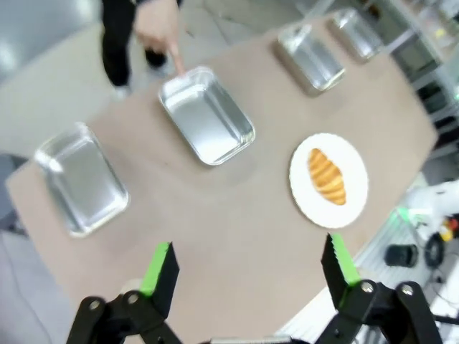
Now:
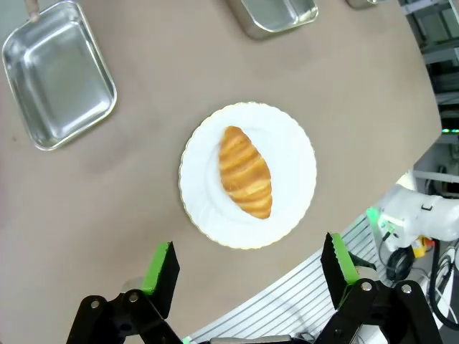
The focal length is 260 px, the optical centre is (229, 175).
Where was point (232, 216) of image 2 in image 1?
[324, 205]
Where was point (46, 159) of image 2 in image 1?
[198, 177]
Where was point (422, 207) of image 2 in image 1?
[437, 192]
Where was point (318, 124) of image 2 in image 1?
[358, 143]
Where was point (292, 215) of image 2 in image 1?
[357, 202]
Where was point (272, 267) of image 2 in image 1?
[352, 243]
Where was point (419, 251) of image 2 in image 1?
[447, 236]
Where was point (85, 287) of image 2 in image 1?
[228, 276]
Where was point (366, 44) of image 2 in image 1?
[373, 87]
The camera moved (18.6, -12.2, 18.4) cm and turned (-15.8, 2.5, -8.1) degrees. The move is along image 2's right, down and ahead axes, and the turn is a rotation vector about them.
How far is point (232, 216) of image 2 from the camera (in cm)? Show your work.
Same point in image 1: (324, 205)
Lens distortion: too large to triangulate
Depth by eye ~ 38.9 cm
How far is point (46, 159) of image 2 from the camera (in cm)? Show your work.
Same point in image 1: (198, 177)
Lens distortion: too large to triangulate
Depth by eye ~ 30.6 cm
